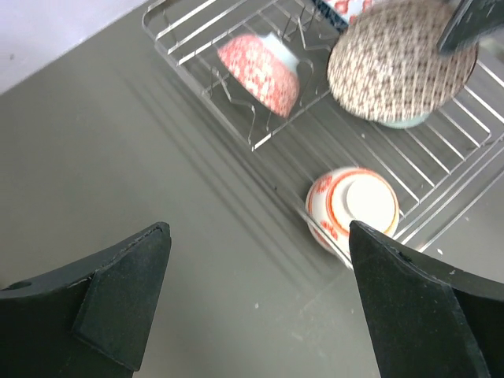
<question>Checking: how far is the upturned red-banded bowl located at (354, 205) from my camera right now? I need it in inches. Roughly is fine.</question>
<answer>Roughly 13 inches.</answer>
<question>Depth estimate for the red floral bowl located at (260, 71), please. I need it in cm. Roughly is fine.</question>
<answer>Looks like 33 centimeters.</answer>
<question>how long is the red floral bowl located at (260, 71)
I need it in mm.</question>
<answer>Best guess, 97 millimeters.</answer>
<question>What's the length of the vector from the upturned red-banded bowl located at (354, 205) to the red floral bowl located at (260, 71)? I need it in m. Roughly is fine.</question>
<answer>That's roughly 0.18 meters.</answer>
